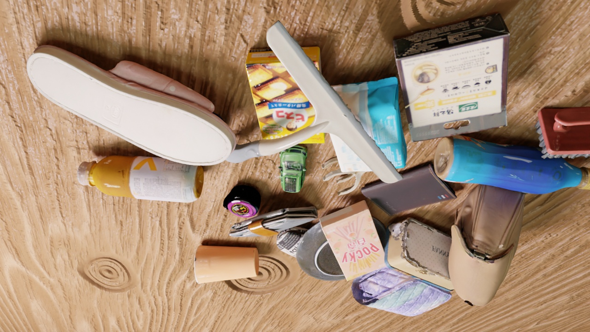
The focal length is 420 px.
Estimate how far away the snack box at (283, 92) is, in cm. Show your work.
Edge pixels: (268, 48), (268, 139)
Real span: about 11.6 cm
Apparent span = 139 - 48 = 91 px
Distance from the camera = focal length * real span / apparent span = 420 * 11.6 / 91 = 53.5 cm
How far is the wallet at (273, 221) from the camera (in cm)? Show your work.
Edge pixels: (229, 235), (317, 211)
Real span: about 16.1 cm
Apparent span = sqrt((317 - 229)^2 + (235 - 211)^2) = 91 px
Distance from the camera = focal length * real span / apparent span = 420 * 16.1 / 91 = 74.3 cm
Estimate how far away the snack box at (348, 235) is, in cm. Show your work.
Edge pixels: (341, 209), (367, 273)
Real span: about 12.1 cm
Apparent span = sqrt((367 - 341)^2 + (273 - 209)^2) = 69 px
Distance from the camera = focal length * real span / apparent span = 420 * 12.1 / 69 = 73.7 cm
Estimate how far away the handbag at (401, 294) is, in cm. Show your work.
Edge pixels: (353, 280), (444, 302)
Real span: about 19.1 cm
Apparent span = sqrt((444 - 353)^2 + (302 - 280)^2) = 94 px
Distance from the camera = focal length * real span / apparent span = 420 * 19.1 / 94 = 85.3 cm
